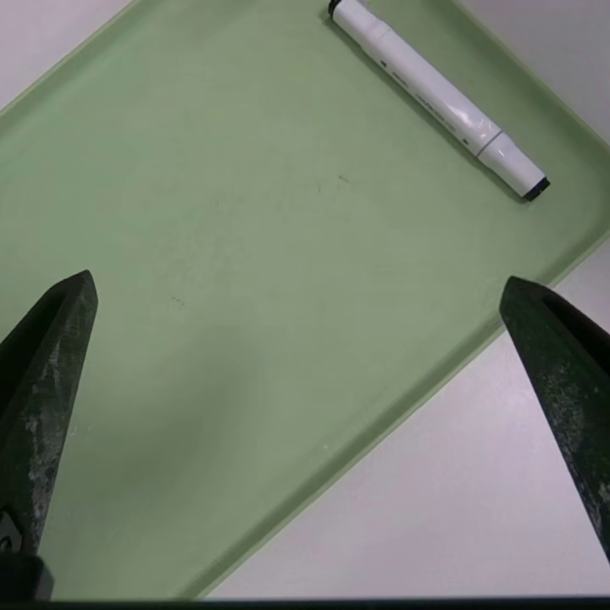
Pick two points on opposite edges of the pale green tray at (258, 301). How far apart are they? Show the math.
Actual span ≈ 27.4 cm
Edges: (50, 69), (381, 439)
Apparent span = √((381 - 50)² + (439 - 69)²) = 496 px
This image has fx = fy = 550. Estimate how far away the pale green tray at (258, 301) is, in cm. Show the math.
Depth = focal length · actual span / apparent span = 550 · 27.4 / 496 = 30.4 cm
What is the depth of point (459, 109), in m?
0.281
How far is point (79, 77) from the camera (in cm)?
31.6
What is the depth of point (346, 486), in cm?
27.6
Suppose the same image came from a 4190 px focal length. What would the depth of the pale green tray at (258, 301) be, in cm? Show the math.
Depth = focal length · actual span / apparent span = 4190 · 27.4 / 496 = 231.5 cm
